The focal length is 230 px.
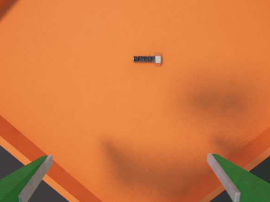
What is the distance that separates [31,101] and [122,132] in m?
0.085

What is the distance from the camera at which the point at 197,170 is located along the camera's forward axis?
22.4 cm

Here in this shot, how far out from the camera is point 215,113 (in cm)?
20.9

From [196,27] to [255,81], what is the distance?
0.232 feet

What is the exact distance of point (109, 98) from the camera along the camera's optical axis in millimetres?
204

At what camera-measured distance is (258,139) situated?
0.211 metres

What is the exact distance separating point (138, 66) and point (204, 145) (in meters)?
0.096

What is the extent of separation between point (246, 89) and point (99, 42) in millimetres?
134

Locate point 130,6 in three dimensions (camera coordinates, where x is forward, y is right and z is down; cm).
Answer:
(18.4, -0.3, -7.5)

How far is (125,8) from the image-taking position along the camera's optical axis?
18.4cm

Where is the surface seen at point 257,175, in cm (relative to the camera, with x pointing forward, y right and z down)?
(23.0, 12.2, 7.4)

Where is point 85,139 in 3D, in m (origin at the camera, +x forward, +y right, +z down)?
(0.214, -0.045, 0.036)

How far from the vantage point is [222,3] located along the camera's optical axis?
184 mm

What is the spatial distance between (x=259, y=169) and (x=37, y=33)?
0.785ft

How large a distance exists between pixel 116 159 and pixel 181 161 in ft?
0.202

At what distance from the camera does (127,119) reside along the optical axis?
20.9 centimetres

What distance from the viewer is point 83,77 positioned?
0.652ft

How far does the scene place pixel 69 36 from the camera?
0.622 feet
